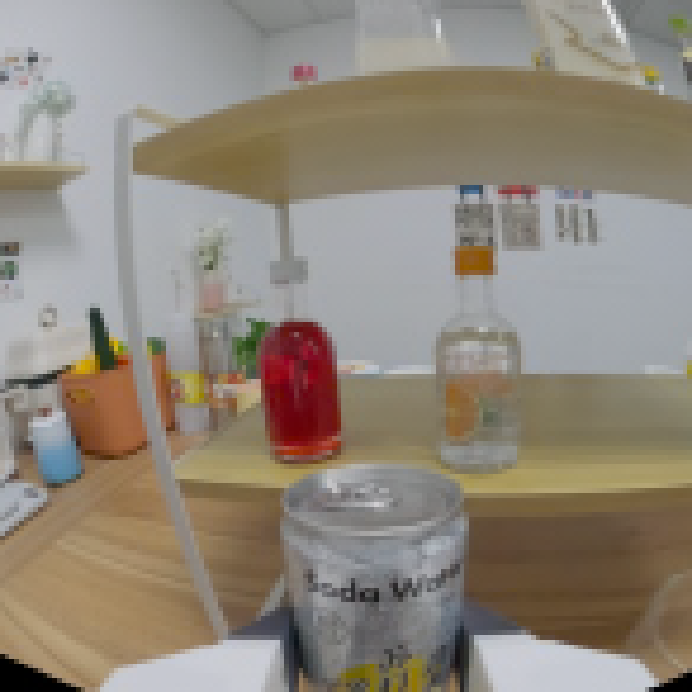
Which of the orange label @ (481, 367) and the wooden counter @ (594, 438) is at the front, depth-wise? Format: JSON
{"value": "orange label"}
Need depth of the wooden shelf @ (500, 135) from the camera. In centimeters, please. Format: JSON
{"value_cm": 18.1}
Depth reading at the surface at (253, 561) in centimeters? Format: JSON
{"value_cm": 34.5}
